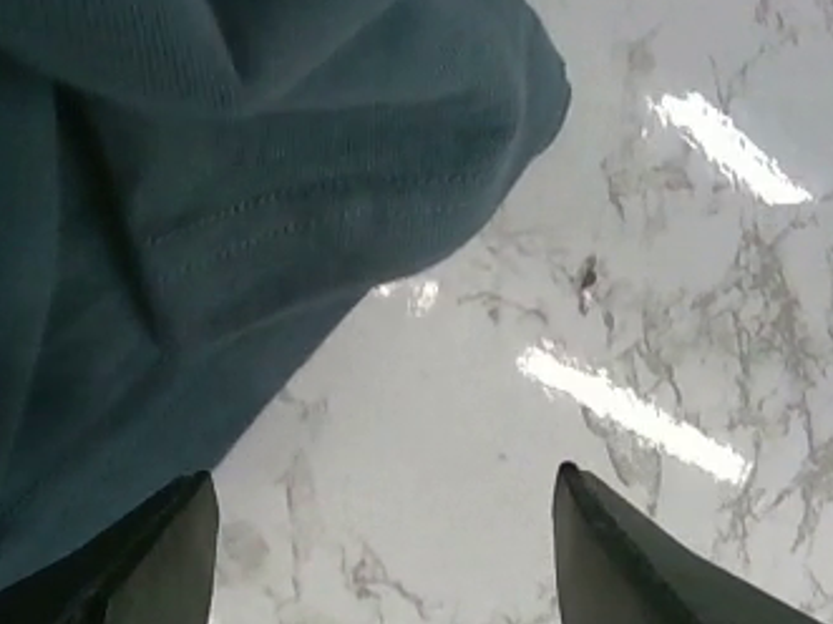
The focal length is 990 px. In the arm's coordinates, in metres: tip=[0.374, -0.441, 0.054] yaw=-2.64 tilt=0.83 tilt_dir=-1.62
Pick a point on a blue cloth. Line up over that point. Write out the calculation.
Blue cloth: pixel (13, 101)
Where the gripper would land: (270, 433)
Gap right in the image ~ -0.045 m
Gap up in the image ~ 0.057 m
Image right, in the arm's axes = (cos(yaw), sin(yaw)) = (cos(-2.64), sin(-2.64)) = (-0.877, -0.481)
Image up, in the arm's axes = (-sin(yaw), cos(yaw)) = (0.481, -0.877)
Move = gap right * image right + gap up * image up = -0.045 * (-0.877, -0.481) + 0.057 * (0.481, -0.877) = (0.067, -0.028) m
New position = tip + move = (0.374, -0.441) + (0.067, -0.028) = (0.441, -0.469) m
Distance to move = sqrt(0.067**2 + (-0.028)**2) = 0.073 m
Lined up to begin with (within 0.02 m)? 0.073 >= 0.02, so no
